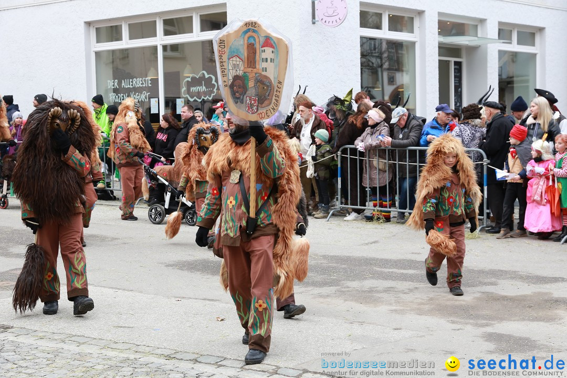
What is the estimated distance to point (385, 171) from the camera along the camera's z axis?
12.2m

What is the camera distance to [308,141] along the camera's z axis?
1338 cm

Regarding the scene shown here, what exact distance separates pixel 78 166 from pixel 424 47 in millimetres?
11475

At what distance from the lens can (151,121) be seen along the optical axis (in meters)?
17.7

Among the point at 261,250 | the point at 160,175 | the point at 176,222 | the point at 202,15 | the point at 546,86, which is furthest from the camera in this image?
the point at 546,86

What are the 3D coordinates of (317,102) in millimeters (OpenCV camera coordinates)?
(710, -1810, 15047)

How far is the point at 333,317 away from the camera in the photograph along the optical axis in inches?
263

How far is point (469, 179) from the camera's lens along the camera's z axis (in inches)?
304

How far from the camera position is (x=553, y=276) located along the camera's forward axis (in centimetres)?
828

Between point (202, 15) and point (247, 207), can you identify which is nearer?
point (247, 207)

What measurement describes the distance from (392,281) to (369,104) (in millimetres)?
5375

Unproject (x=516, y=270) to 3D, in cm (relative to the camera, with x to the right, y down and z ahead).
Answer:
(281, 99, 866)

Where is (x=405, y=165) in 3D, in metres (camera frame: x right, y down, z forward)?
(2.05, -0.40, 12.04)

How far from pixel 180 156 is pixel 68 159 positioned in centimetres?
402

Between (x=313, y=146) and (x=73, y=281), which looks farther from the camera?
(x=313, y=146)

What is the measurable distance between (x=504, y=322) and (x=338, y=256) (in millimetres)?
3550

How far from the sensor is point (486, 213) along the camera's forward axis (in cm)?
1130

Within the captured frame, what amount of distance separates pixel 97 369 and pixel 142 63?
13457 mm

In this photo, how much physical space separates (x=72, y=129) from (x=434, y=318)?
152 inches

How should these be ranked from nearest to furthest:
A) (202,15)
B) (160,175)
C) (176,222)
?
(176,222)
(160,175)
(202,15)

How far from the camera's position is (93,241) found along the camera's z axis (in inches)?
441

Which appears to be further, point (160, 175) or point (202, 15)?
point (202, 15)

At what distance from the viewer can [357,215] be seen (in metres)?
12.9
